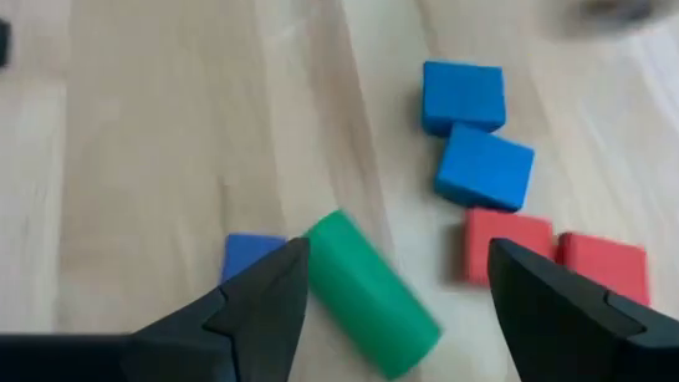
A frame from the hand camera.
Judging by depth only, is the spot at [9, 268] nearer to the viewer than the spot at [235, 64]?
A: No
B: Yes

B

Is the green cylinder at [371, 293] or is the spot at [5, 141] the farther one from the camera?
A: the spot at [5, 141]
B: the green cylinder at [371, 293]

A

Please report the distance between the lens and the spot at [275, 378].
A: 4.2 cm
B: 7.9 cm

B

